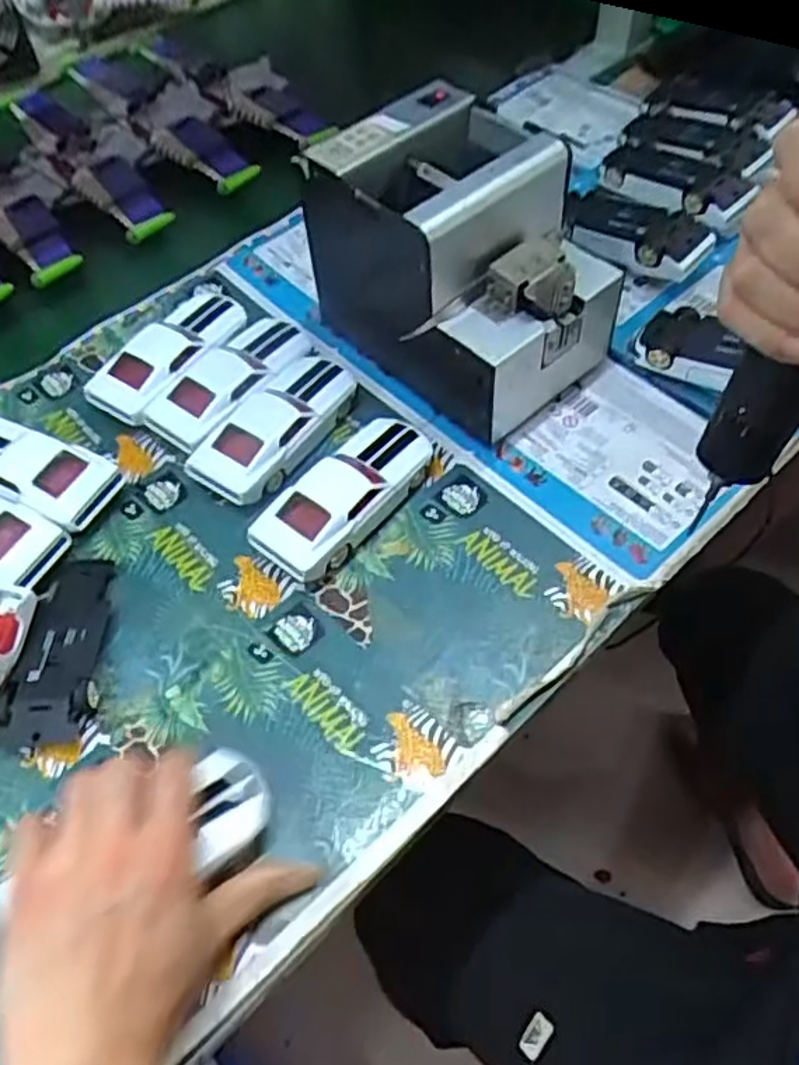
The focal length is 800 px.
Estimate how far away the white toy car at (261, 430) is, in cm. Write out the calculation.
Edge pixels: (340, 365), (214, 494)
True size: about 12.3 cm
Size in the image = sqrt((340 - 214)^2 + (494 - 365)^2) = 180 px
Depth = focal length * true size / size in the image = 800 * 12.3 / 180 = 54.7 cm
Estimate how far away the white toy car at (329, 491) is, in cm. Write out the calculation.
Edge pixels: (413, 427), (275, 565)
True size: about 12.4 cm
Size in the image = sqrt((413 - 275)^2 + (565 - 427)^2) = 195 px
Depth = focal length * true size / size in the image = 800 * 12.4 / 195 = 50.9 cm
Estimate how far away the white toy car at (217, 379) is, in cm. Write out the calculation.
Edge pixels: (159, 436), (292, 323)
True size: about 12.5 cm
Size in the image = sqrt((292 - 159)^2 + (436 - 323)^2) = 175 px
Depth = focal length * true size / size in the image = 800 * 12.5 / 175 = 57.1 cm
